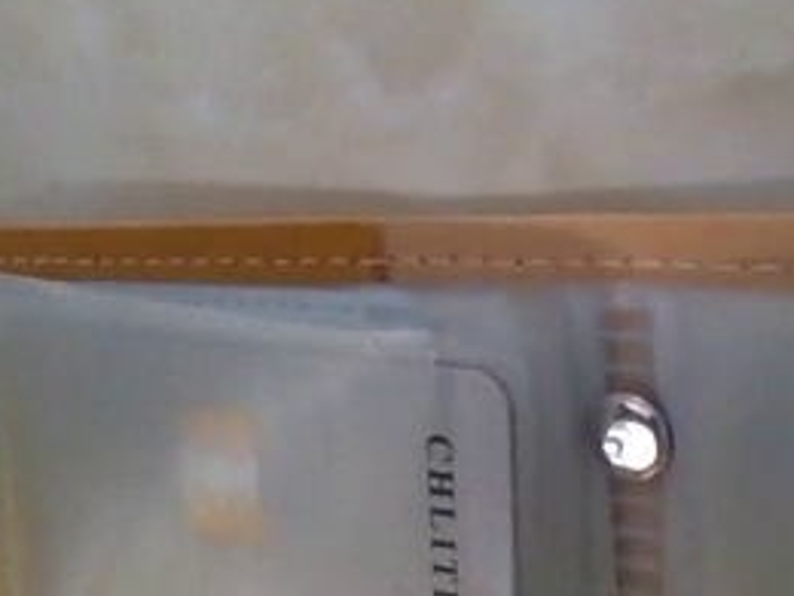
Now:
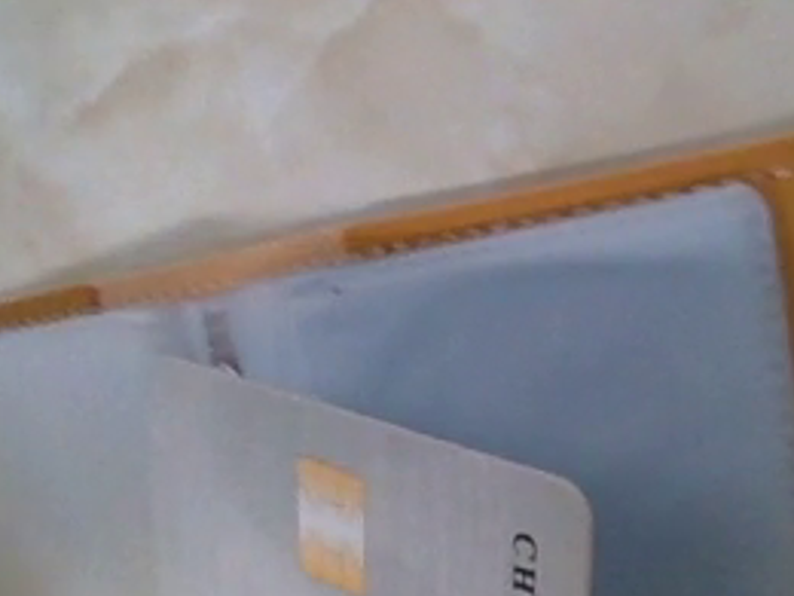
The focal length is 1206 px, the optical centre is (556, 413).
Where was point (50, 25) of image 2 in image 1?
out of view
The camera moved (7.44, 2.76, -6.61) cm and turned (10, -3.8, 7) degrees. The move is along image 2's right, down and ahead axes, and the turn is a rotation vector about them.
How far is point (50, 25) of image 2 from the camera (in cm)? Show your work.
Same point in image 1: out of view, so can't triangulate
Depth: about 14.8 cm
